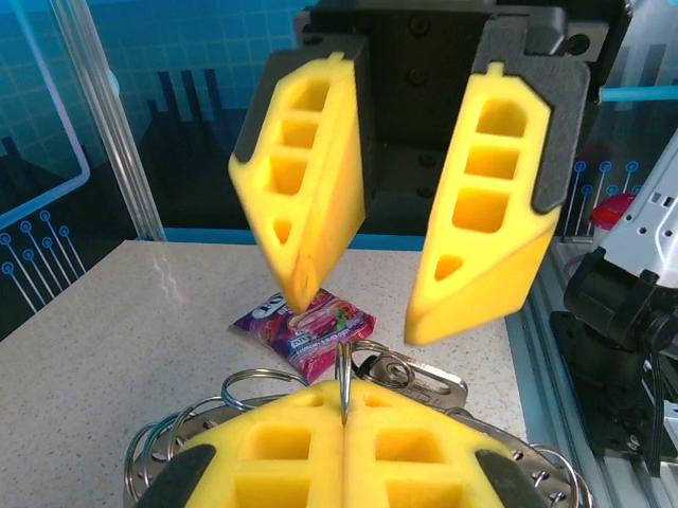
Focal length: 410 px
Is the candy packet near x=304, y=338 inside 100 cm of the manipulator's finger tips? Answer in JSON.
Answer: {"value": true}
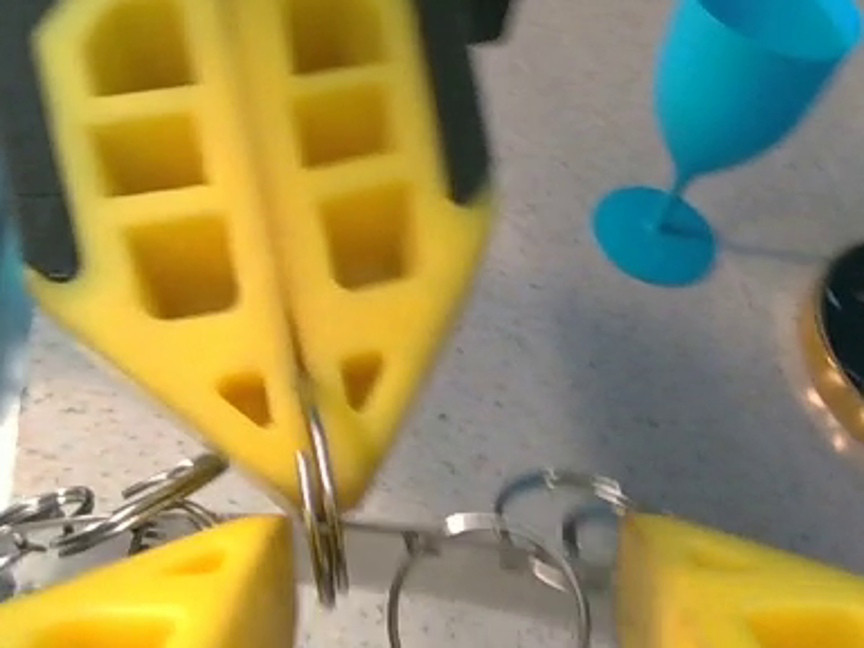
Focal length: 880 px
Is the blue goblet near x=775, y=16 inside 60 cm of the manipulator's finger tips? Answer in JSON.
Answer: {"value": true}
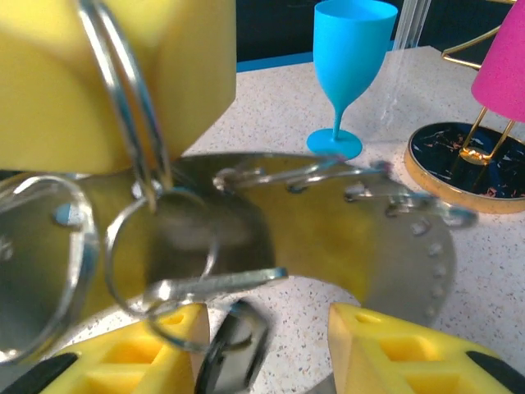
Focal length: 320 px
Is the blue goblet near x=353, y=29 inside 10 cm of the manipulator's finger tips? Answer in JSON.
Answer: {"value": false}
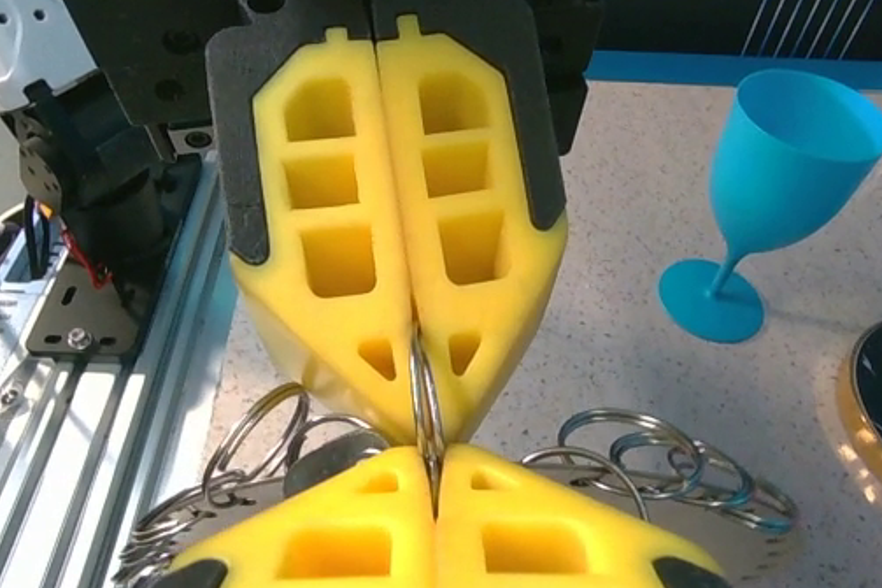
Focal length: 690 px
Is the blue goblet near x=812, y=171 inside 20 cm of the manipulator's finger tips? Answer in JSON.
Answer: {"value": false}
